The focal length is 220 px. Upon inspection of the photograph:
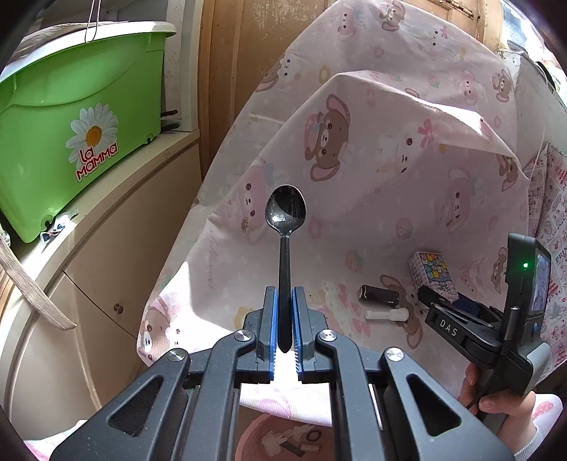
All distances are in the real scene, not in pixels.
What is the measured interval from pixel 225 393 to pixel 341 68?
16.48 inches

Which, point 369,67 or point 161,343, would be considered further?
point 369,67

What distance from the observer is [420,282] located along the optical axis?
8.95 inches

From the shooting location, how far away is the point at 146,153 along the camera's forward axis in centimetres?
36.2

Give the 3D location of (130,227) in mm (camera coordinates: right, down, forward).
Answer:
(-292, -19, 346)

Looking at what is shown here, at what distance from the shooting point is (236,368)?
0.214ft

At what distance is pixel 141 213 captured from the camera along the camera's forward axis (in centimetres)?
36.9

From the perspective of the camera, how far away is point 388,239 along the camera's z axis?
0.26m

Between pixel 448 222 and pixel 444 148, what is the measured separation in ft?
0.31

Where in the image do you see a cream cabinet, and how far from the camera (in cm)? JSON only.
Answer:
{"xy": [106, 270], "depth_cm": 29.9}

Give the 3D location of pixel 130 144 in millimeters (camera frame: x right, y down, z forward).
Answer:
(-307, -187, 333)

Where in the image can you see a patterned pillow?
(551, 220)

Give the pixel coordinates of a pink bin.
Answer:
(284, 440)

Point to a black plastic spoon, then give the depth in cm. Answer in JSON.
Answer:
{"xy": [285, 213], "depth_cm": 15.6}

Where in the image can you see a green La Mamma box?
[78,121]

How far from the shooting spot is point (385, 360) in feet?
0.20

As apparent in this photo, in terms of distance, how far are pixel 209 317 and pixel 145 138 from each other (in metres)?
0.41

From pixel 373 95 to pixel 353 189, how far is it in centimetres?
10.9

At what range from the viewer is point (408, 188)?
21.7 centimetres

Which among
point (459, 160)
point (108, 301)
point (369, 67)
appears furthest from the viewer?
point (108, 301)

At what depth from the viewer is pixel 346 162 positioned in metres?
0.23

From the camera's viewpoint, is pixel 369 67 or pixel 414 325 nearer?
pixel 414 325

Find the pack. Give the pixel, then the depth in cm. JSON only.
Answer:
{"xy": [431, 271], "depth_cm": 22.5}
